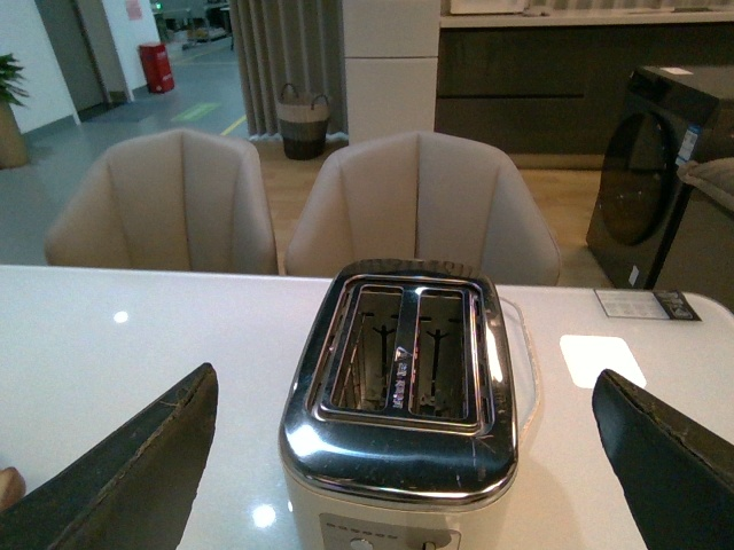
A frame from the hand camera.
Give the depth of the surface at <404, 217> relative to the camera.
0.92 m from the camera.
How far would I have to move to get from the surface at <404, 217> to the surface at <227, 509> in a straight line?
Looks like 0.63 m.
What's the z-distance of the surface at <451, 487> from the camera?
Approximately 0.25 m.
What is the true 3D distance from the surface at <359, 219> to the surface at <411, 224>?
Around 0.11 m, point to point.
